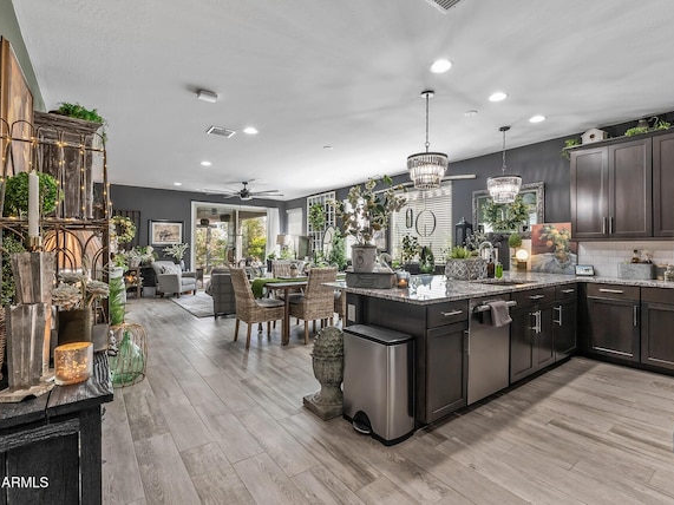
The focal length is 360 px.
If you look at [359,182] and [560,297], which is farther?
[359,182]

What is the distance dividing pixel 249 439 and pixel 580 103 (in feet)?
14.3

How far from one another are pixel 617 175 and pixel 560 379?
237 centimetres

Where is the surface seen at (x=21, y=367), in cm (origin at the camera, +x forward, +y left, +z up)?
(102, 89, -33)

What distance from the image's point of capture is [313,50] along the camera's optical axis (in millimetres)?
2710

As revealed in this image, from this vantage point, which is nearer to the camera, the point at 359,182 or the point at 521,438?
the point at 521,438

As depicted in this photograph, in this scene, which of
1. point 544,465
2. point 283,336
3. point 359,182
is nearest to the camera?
point 544,465

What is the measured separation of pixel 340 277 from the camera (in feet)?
18.0

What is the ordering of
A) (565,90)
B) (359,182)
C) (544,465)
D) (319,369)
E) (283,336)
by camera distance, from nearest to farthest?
(544,465) < (319,369) < (565,90) < (283,336) < (359,182)

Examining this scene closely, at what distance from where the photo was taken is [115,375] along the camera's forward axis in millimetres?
3353

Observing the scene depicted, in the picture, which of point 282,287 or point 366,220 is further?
point 282,287

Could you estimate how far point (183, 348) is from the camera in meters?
4.42

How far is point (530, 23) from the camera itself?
7.69 feet

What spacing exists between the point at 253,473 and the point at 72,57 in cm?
331

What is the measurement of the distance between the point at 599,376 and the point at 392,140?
3697mm

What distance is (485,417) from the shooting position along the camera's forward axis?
267cm

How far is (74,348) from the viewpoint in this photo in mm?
1110

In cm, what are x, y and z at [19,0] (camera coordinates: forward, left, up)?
(216, 191, 152)

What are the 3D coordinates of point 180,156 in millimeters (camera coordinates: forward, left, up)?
(6026, 2641, 1622)

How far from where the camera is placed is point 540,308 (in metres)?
3.42

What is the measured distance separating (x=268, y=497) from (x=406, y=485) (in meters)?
0.73

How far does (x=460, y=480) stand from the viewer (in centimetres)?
195

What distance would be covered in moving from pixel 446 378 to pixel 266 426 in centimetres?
133
